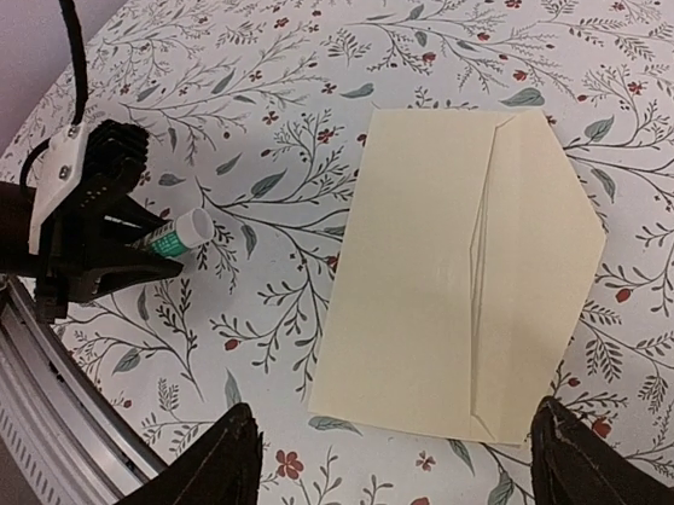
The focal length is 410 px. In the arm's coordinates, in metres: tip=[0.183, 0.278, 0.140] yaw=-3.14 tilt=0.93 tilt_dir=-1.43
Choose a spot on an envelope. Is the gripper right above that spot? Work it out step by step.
Envelope: at (471, 251)
Where the gripper would land: (437, 414)
Offset right in the image ≈ 0.025 m
Offset up in the image ≈ 0.096 m
Image right, in the arm's axes = (cos(yaw), sin(yaw)) = (cos(-3.14), sin(-3.14)) = (-1.000, -0.002)
Image up, in the arm's axes = (-sin(yaw), cos(yaw)) = (0.002, -1.000)
Move = offset right × image right + offset up × image up = 0.025 × (-1.000, -0.002) + 0.096 × (0.002, -1.000) = (-0.025, -0.096) m
Goal = tip + move = (0.183, 0.278) + (-0.025, -0.096) = (0.158, 0.182) m
Length of the move = √((-0.025)² + (-0.096)²) = 0.099 m
Lined up (within 0.02 m)? 0.099 ≥ 0.02, so no
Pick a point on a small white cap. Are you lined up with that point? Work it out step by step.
Small white cap: at (195, 227)
Where the gripper would land: (437, 414)
Offset right in the image ≈ -0.144 m
Offset up in the image ≈ 0.110 m
Image right, in the arm's axes = (cos(yaw), sin(yaw)) = (cos(-3.14), sin(-3.14)) = (-1.000, -0.002)
Image up, in the arm's axes = (-sin(yaw), cos(yaw)) = (0.002, -1.000)
Move = offset right × image right + offset up × image up = -0.144 × (-1.000, -0.002) + 0.110 × (0.002, -1.000) = (0.144, -0.110) m
Goal = tip + move = (0.183, 0.278) + (0.144, -0.110) = (0.327, 0.168) m
Length of the move = √(0.144² + (-0.110)²) = 0.181 m
Lined up (within 0.02 m)? 0.181 ≥ 0.02, so no
